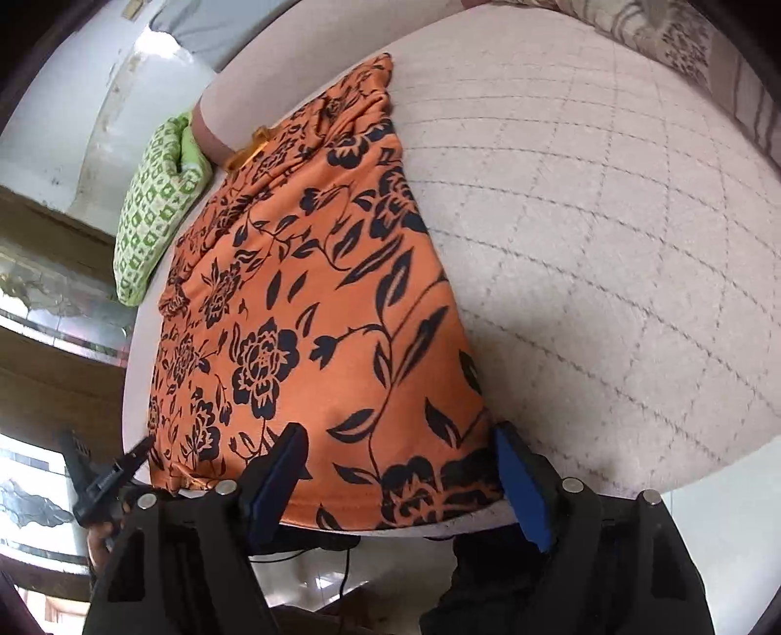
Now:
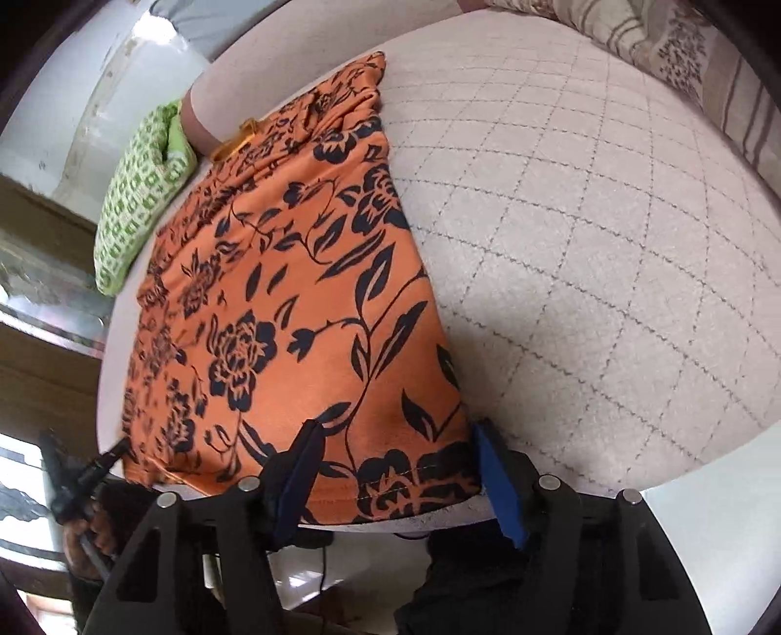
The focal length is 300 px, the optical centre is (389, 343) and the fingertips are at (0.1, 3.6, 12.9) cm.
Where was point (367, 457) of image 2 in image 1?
[390, 464]
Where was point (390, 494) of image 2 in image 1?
[413, 501]
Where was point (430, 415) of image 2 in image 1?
[453, 422]
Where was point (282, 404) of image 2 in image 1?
[306, 412]
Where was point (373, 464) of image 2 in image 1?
[396, 471]
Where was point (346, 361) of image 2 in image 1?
[369, 368]
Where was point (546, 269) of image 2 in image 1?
[566, 268]
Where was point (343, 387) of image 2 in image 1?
[366, 394]
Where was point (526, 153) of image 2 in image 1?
[541, 148]
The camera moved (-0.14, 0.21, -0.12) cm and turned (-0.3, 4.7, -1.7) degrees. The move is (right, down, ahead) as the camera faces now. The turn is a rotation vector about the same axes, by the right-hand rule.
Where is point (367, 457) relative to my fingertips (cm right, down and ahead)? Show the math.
Same point in image 1: (390, 464)
Lens distortion: small
Corrected for the turn = (390, 464) rotated by (0.3, -4.7, 1.7) degrees = (362, 462)
Disparity in x = 362 - 367 = -5 px, too small to triangulate
Depth ≈ 12.3 cm
Right of the camera ≈ -1.0 cm
Down from the camera ≈ 5.0 cm
Offset = (right, down, depth) - fingertips = (-1.0, 5.0, 12.3) - (0.1, 3.6, 12.9) = (-1.1, 1.4, -0.6) cm
If I closed now, would that point be between the fingertips? maybe
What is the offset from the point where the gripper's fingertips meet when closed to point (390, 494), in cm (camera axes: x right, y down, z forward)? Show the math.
Same point in image 1: (413, 501)
Lens distortion: too large to triangulate
Depth ≈ 11.5 cm
Right of the camera ≈ 0.0 cm
Down from the camera ≈ 6.4 cm
Offset = (right, down, depth) - fingertips = (0.0, 6.4, 11.5) - (0.1, 3.6, 12.9) = (-0.1, 2.8, -1.4) cm
If I closed now, would that point be between the fingertips? no
